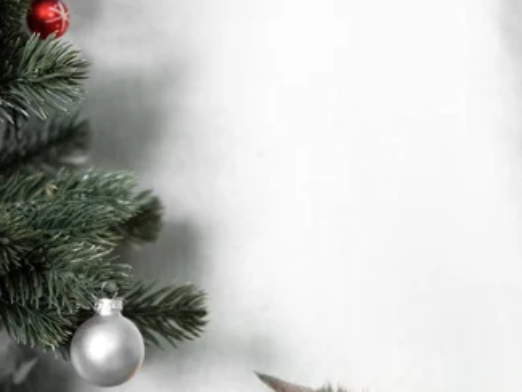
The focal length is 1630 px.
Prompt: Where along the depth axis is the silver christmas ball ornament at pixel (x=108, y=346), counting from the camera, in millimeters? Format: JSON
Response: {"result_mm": 894}

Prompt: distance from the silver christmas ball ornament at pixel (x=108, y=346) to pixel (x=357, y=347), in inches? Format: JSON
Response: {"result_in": 6.0}

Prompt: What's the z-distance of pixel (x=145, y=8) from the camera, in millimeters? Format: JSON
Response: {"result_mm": 1014}

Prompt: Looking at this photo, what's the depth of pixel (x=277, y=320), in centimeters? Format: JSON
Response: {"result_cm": 96.5}

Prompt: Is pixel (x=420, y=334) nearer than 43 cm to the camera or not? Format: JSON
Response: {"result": false}

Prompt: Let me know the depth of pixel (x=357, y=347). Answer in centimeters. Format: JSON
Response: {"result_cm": 95.1}

